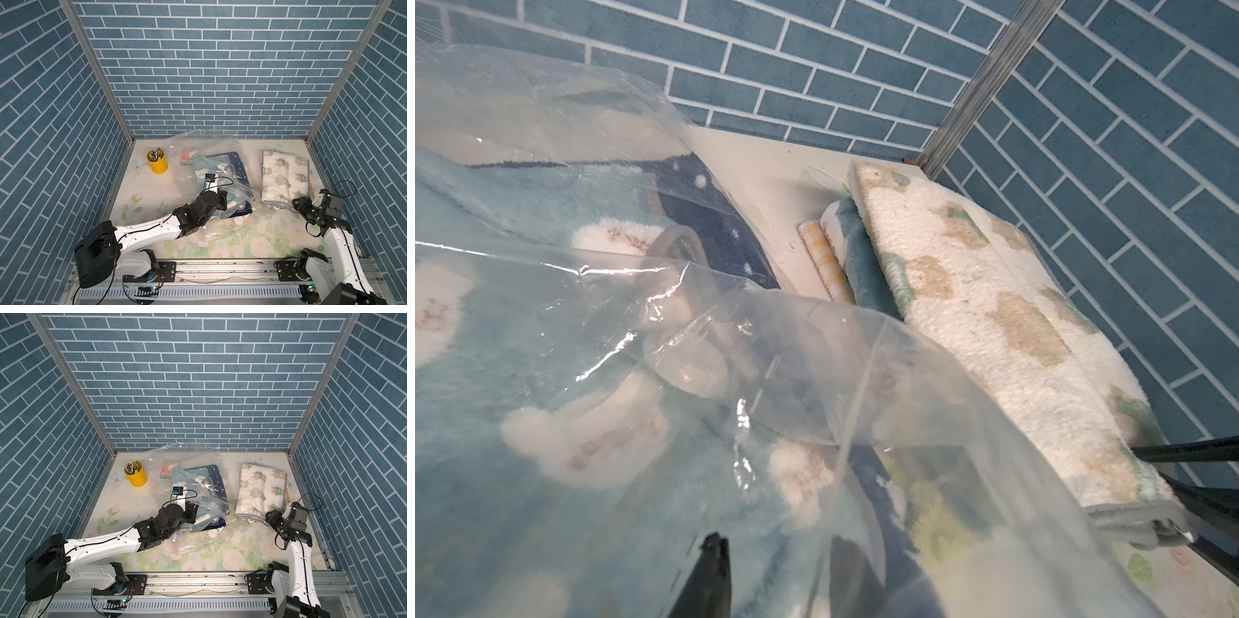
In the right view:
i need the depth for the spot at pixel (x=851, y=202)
Approximately 42.8 centimeters.
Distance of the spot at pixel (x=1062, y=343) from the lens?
It's about 34.2 centimeters away.
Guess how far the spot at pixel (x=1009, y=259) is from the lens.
I'd say 40.8 centimeters.
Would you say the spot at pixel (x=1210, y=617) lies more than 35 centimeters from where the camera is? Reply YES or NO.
YES
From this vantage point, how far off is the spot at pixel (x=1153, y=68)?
It's roughly 54.4 centimeters from the lens.
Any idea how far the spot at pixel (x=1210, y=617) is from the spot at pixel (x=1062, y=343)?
It comes to 31.7 centimeters.
